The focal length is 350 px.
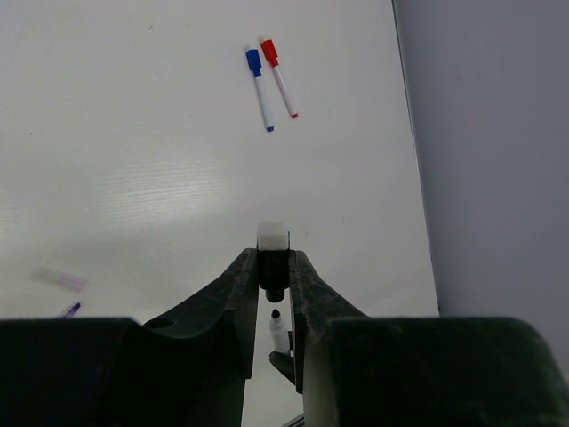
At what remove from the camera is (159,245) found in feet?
1.225

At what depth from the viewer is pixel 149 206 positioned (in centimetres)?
36.9

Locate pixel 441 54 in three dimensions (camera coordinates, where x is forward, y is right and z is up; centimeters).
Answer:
(63.9, 28.6, 30.3)

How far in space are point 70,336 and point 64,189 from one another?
35.0cm

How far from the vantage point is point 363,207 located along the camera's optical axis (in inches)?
22.10

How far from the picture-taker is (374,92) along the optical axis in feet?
1.939

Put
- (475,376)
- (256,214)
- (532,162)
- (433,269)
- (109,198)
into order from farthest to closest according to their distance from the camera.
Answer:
1. (433,269)
2. (532,162)
3. (256,214)
4. (109,198)
5. (475,376)

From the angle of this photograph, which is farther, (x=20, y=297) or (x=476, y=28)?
(x=476, y=28)

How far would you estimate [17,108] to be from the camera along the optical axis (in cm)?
30.7

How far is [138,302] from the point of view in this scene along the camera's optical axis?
1.175 feet

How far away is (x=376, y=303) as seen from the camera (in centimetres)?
57.0

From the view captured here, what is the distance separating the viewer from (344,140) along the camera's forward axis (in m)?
0.544

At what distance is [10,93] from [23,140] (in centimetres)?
4.1

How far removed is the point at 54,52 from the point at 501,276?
28.20 inches

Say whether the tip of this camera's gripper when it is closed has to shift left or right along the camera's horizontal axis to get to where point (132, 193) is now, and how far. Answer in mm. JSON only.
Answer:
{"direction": "left", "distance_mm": 154}

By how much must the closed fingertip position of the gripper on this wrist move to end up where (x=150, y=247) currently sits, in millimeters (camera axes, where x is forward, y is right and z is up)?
(218, -139, -15)

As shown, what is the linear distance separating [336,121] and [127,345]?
53.5 centimetres

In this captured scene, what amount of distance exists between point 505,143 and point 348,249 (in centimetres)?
32.5

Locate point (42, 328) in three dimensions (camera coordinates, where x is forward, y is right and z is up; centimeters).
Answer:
(3.4, -2.4, -1.1)

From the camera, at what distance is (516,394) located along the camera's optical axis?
0.030 m

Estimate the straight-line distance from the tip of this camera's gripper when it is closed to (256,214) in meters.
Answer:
0.298

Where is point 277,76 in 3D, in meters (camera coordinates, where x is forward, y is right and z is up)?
(0.471, -0.013, 0.193)

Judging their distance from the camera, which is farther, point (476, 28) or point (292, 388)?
point (476, 28)

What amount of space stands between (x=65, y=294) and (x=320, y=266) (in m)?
0.314

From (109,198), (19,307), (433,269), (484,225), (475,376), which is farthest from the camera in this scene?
(433,269)

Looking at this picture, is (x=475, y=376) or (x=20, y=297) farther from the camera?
(x=20, y=297)

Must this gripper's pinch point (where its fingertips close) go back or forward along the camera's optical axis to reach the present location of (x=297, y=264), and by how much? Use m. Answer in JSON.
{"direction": "back", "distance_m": 0.029}
